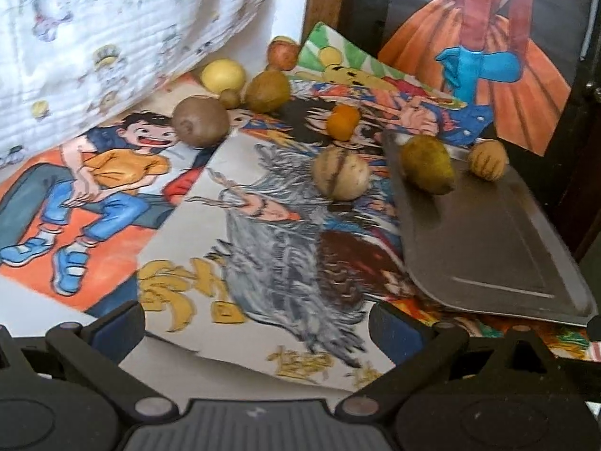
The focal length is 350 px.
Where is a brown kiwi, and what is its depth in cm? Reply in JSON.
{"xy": [200, 119], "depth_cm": 31.4}
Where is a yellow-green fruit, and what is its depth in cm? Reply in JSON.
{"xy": [426, 164], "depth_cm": 31.2}
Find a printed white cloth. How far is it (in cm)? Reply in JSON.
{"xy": [28, 14], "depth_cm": 17.5}
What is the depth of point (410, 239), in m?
0.25
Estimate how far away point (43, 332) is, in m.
0.16
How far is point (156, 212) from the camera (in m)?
0.25
